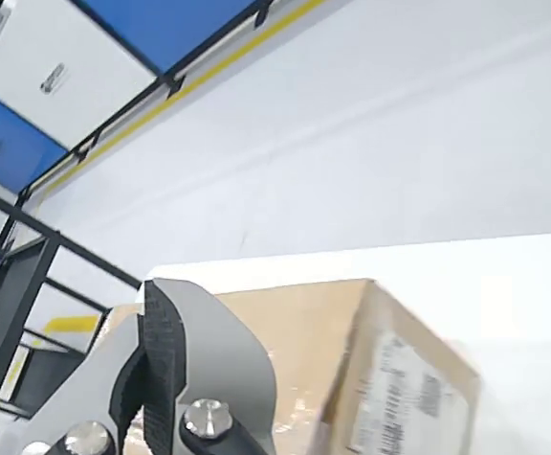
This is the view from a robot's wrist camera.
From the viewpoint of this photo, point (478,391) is 0.4 metres away.
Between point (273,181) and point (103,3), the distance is 1.8 metres.
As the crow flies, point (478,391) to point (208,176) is 1.9 metres.
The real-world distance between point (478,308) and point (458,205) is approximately 0.9 metres.
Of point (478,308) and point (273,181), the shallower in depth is point (478,308).
